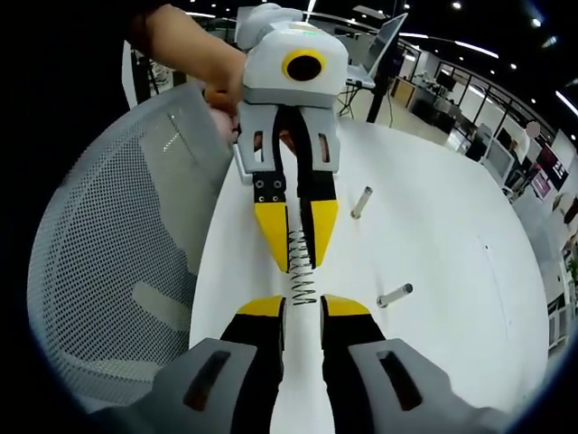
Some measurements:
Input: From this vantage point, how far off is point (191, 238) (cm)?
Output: The depth is 23.7 cm.
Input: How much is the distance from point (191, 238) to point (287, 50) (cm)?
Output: ~24.7 cm
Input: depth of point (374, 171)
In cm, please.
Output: Approximately 38.3 cm.
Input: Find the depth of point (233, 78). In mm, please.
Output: 148 mm from the camera.
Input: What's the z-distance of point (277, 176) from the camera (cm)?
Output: It's 13.0 cm away.
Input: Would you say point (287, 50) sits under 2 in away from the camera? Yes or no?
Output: No.
